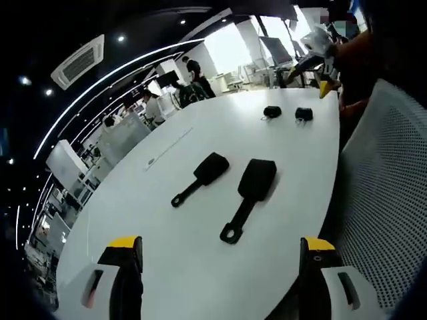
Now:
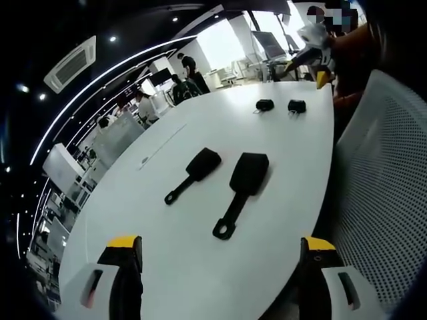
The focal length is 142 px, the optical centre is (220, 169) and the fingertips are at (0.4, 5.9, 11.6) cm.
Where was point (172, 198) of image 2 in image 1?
[179, 201]
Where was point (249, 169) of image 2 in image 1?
[258, 175]
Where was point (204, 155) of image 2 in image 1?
[212, 160]
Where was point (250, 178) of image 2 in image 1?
[258, 184]
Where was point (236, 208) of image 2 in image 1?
[243, 213]
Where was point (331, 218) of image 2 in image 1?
[335, 224]
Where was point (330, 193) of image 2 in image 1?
[335, 200]
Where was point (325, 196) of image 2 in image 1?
[330, 202]
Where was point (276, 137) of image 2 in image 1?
[283, 144]
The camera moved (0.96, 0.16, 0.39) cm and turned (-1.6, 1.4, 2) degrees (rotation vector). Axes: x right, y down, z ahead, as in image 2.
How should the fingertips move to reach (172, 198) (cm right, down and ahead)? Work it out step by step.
In image 1: (179, 201)
Lens distortion: small
Corrected for the turn = (179, 201) rotated by (1.6, -1.4, -2) degrees = (177, 199)
Shift in x = 177 - 172 = 5 px, too small to triangulate
Depth by eye ≈ 29.6 cm
Right of the camera ≈ -10.6 cm
Down from the camera ≈ 6.4 cm
From the fingertips = (right, down, depth) - fingertips = (-10.6, 6.4, 29.6) - (0.4, 5.9, 11.6) = (-11.0, 0.5, 18.0) cm
Would the fingertips close on that exact spot? no
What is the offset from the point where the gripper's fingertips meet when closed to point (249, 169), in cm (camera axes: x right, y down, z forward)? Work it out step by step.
In image 1: (258, 175)
Lens distortion: small
Corrected for the turn = (258, 175) rotated by (1.6, -1.4, -2) degrees = (254, 170)
Shift in x = 254 - 249 = 5 px, too small to triangulate
Depth by eye ≈ 23.0 cm
Right of the camera ≈ 4.9 cm
Down from the camera ≈ 0.1 cm
From the fingertips = (right, down, depth) - fingertips = (4.9, 0.1, 23.0) - (0.4, 5.9, 11.6) = (4.5, -5.8, 11.4) cm
Would the fingertips close on that exact spot? no
